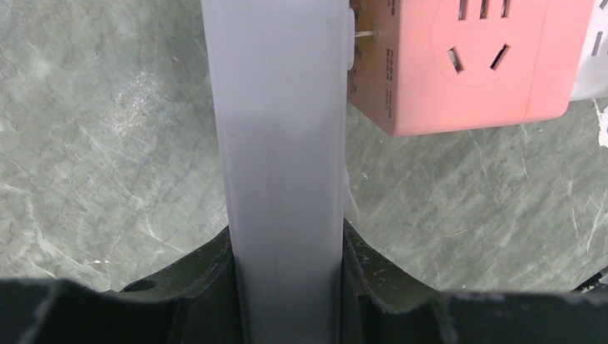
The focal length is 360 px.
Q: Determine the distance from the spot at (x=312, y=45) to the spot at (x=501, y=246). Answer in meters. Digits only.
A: 0.220
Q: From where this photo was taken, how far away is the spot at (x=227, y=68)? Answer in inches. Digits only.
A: 3.0
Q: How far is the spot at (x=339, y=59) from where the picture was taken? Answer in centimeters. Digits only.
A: 7.6
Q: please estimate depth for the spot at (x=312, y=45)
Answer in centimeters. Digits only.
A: 7.4
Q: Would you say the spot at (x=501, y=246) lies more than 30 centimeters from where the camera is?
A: no
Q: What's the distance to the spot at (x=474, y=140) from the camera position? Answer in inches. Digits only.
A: 7.7
